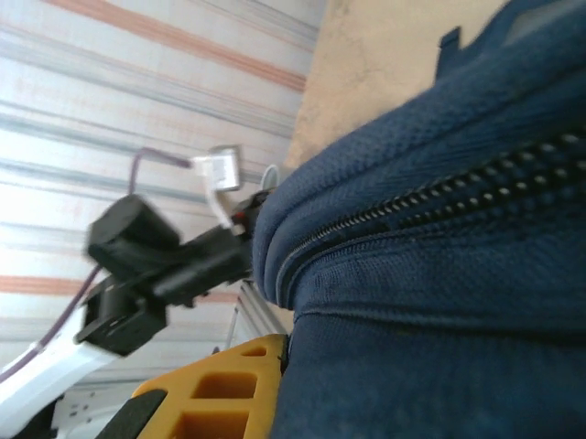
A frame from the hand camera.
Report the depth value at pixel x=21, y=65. The estimated depth of pixel x=21, y=65 from the camera is 594 mm.
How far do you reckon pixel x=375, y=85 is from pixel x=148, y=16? Pixel x=375, y=85 and pixel x=148, y=16 are 441 mm apart.
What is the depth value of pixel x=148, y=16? In camera coordinates, pixel x=148, y=16 has a depth of 647 mm.
